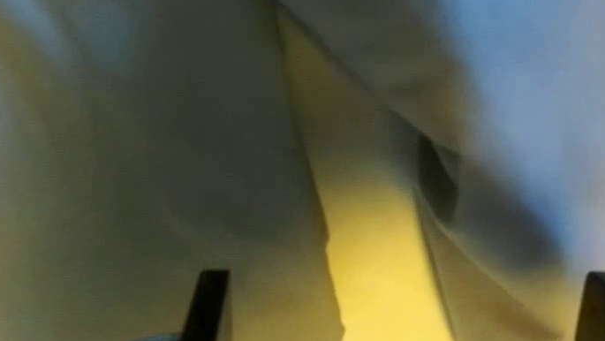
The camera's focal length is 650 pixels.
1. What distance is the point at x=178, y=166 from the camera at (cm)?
Around 23.4cm.
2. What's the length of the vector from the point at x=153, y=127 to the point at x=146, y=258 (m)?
Around 0.048m.
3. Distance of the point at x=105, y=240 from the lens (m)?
Around 0.235m.
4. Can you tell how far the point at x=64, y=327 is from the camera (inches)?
Around 9.3in.
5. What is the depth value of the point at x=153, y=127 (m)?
Around 0.232m.
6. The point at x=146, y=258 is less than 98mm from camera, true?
No.
